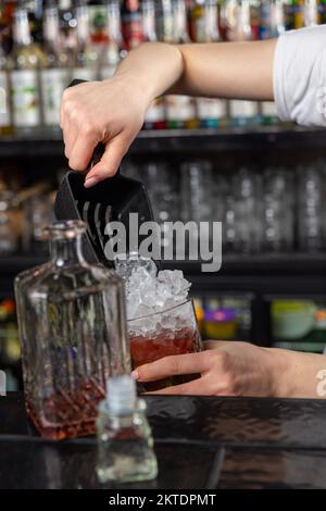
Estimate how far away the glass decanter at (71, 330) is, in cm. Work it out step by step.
Endpoints: (63, 221), (82, 436)
Physical size: about 21.3 cm
Apparent size = sqrt((82 - 63)^2 + (436 - 221)^2) = 216 px
Focal length: about 830 px
Depth = focal length * physical size / apparent size = 830 * 21.3 / 216 = 81.8 cm
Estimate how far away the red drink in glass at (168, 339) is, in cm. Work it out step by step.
Endpoints: (157, 312), (177, 384)
Physical size: about 8.9 cm
Apparent size = sqrt((177 - 157)^2 + (384 - 312)^2) = 75 px
Depth = focal length * physical size / apparent size = 830 * 8.9 / 75 = 98.5 cm
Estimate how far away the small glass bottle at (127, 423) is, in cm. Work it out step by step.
Endpoints: (119, 376), (129, 483)
Physical size: about 9.1 cm
Apparent size = sqrt((129 - 119)^2 + (483 - 376)^2) = 107 px
Depth = focal length * physical size / apparent size = 830 * 9.1 / 107 = 70.6 cm
